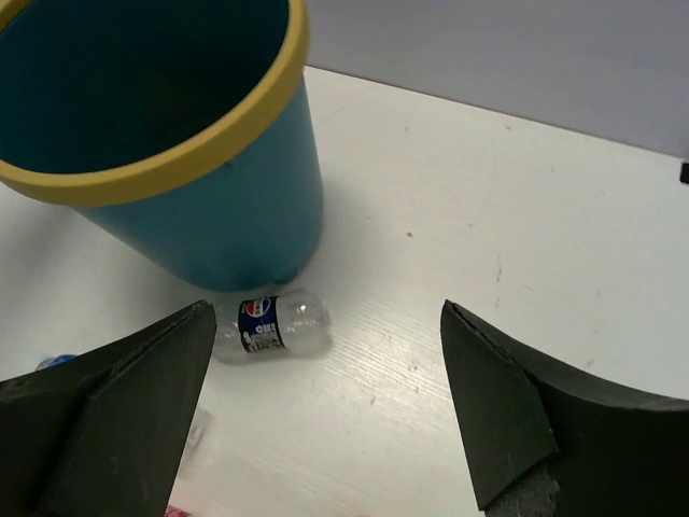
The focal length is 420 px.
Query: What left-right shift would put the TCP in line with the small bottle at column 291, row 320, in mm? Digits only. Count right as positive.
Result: -48
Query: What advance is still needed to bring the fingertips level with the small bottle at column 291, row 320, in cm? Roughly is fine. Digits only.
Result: 14
